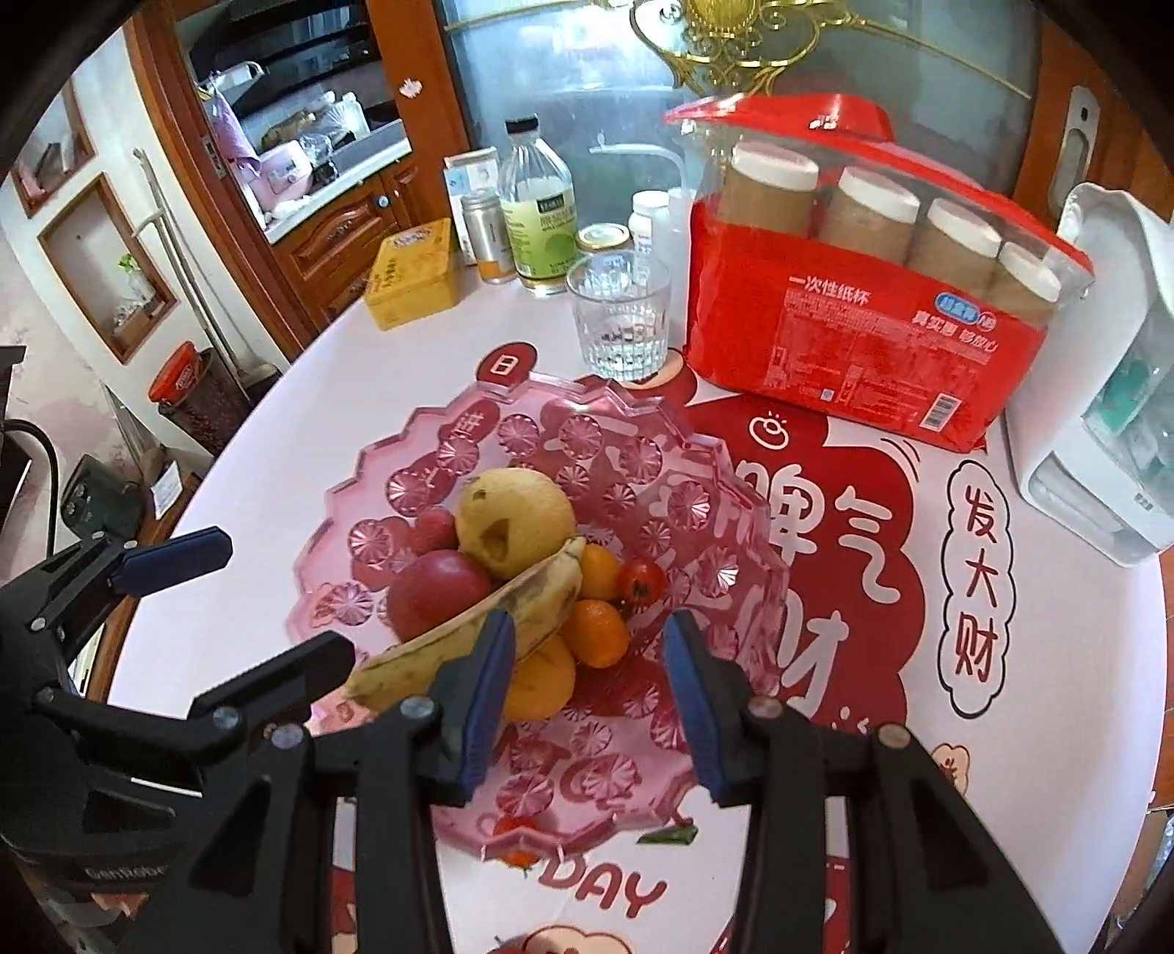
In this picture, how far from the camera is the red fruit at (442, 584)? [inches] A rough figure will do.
Maybe 9 in.
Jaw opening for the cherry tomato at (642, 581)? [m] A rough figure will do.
0.03 m or so.
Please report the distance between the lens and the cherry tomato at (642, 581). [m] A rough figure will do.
I'd say 0.24 m.
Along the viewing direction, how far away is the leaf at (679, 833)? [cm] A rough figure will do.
That's 20 cm.
